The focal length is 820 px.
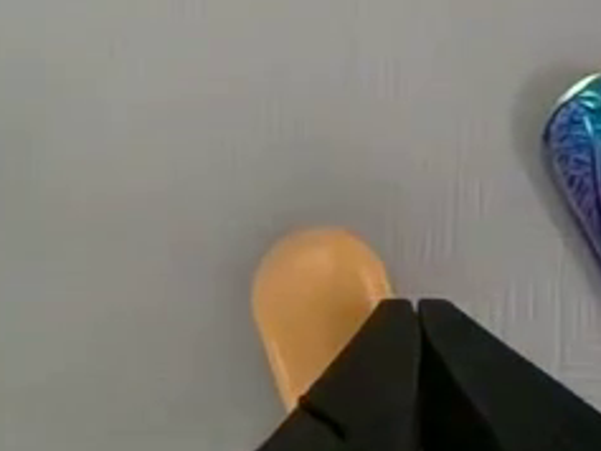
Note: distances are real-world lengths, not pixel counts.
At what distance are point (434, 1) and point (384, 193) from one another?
0.029 m

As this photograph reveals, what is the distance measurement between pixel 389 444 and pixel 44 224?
0.078m

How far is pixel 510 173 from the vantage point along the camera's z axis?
0.375ft

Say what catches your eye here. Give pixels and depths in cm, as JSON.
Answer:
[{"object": "spoon", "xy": [318, 297], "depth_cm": 11.7}]

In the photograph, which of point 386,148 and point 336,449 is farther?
point 386,148

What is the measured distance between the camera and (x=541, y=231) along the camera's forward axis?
0.113 metres

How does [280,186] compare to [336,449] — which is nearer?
[336,449]

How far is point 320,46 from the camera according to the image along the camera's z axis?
12.1 cm

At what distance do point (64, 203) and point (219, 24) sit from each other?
0.036 metres

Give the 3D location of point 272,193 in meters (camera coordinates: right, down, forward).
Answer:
(-0.004, -0.005, 0.121)

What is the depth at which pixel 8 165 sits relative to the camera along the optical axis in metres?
0.130

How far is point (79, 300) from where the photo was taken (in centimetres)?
12.6

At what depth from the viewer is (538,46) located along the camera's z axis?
0.376 ft

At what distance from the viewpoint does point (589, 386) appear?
0.362 feet

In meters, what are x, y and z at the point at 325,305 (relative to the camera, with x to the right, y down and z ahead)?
(0.004, 0.011, 0.116)

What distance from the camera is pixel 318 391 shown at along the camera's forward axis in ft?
0.255

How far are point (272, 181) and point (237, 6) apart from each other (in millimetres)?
27
